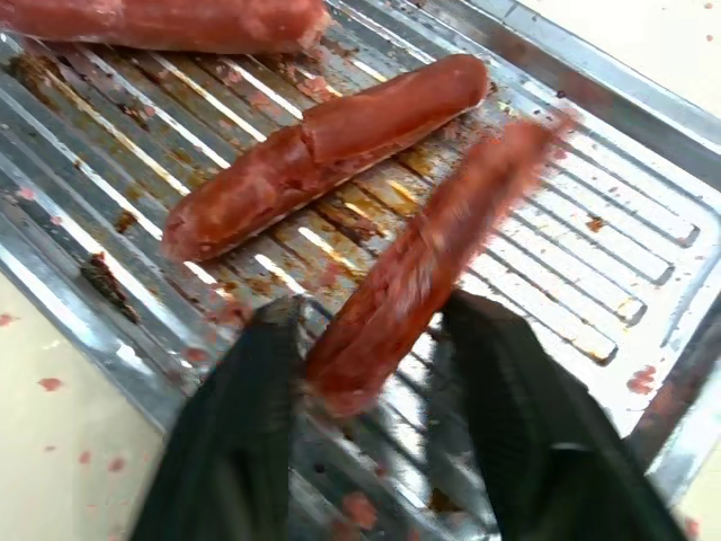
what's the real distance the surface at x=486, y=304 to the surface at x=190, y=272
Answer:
7.2 cm
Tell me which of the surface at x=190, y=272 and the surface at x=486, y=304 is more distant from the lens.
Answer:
the surface at x=190, y=272
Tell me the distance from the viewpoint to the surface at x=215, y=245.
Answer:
10.4 cm
